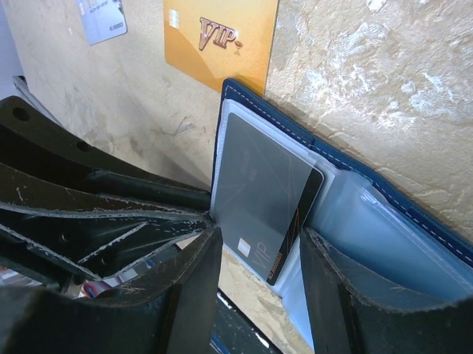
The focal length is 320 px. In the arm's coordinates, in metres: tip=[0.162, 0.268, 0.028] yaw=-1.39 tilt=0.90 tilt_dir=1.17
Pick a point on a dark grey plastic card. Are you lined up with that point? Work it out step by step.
Dark grey plastic card: at (256, 184)
Going straight down, the gripper lands at: (274, 227)
Error right in the picture ≈ -0.012 m
Error up in the picture ≈ 0.020 m
Picture right, in the arm's axes = (cos(yaw), sin(yaw)) = (cos(-1.39), sin(-1.39)) = (0.180, -0.984)
Picture up, in the arm's axes = (-sin(yaw), cos(yaw)) = (0.984, 0.180)
Move = error right × picture right + error up × picture up = -0.012 × (0.180, -0.984) + 0.020 × (0.984, 0.180) = (0.018, 0.015) m
Goal = tip + move = (0.162, 0.268) + (0.018, 0.015) = (0.180, 0.283) m
Distance to move = √(0.018² + 0.015²) = 0.023 m
Lined up (within 0.02 m)? 0.023 ≥ 0.02, so no
